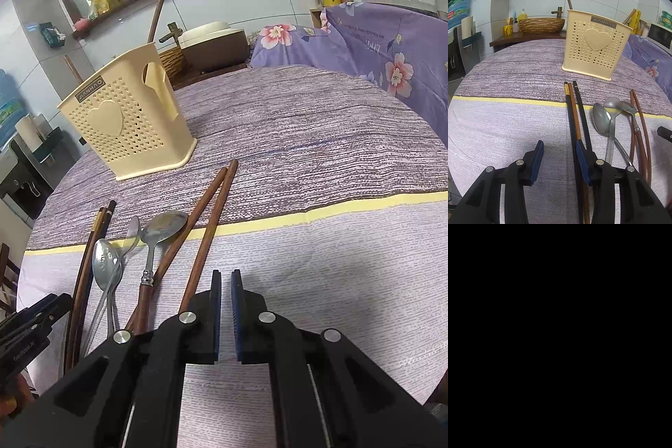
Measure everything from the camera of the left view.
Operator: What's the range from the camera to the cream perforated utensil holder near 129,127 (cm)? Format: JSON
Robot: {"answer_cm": 21.1}
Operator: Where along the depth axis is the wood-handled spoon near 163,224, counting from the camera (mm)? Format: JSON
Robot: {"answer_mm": 187}
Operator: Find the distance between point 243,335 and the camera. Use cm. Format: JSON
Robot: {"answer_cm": 7.1}
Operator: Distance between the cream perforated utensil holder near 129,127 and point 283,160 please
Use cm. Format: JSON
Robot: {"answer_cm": 17.7}
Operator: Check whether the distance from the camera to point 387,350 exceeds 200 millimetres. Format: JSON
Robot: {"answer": false}
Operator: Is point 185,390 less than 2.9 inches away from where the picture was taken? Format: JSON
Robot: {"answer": false}
